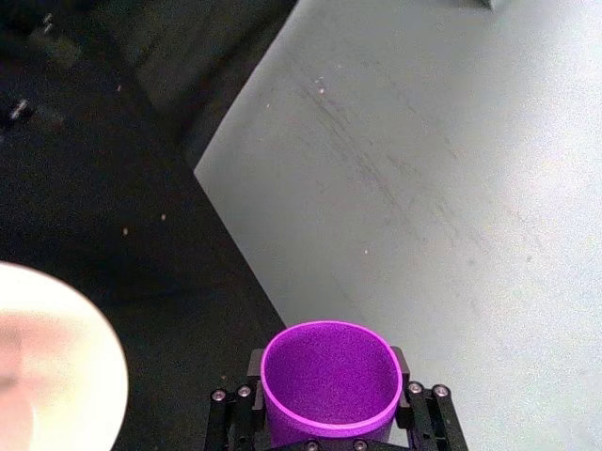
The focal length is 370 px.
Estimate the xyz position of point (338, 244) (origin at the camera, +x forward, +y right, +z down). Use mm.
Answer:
(747, 76, 38)

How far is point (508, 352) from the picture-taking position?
0.582 metres

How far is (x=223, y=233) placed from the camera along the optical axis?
49.6 cm

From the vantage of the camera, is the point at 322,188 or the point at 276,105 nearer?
the point at 322,188

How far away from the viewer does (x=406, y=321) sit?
0.670 meters

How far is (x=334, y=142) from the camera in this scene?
0.755 meters

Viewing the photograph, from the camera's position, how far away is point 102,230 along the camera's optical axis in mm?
367

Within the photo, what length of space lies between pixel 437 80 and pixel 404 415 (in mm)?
645

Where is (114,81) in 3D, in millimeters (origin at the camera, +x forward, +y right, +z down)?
(578, -293, -228)

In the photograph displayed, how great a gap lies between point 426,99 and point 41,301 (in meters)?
0.644

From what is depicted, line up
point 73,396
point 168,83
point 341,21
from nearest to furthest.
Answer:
point 73,396 < point 341,21 < point 168,83

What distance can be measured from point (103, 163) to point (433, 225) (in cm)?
51.7

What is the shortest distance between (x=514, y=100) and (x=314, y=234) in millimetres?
426

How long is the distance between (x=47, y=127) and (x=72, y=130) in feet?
0.584

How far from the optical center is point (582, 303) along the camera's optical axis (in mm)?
533

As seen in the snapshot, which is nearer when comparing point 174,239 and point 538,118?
point 174,239

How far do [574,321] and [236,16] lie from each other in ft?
2.667

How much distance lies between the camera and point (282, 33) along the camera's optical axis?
0.830 m

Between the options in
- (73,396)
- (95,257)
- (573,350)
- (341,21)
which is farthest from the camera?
(341,21)

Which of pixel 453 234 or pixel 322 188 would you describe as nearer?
pixel 453 234

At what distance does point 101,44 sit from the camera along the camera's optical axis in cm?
63.4

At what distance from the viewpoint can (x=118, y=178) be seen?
0.431m

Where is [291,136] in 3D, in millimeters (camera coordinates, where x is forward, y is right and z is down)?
(813, -20, -196)
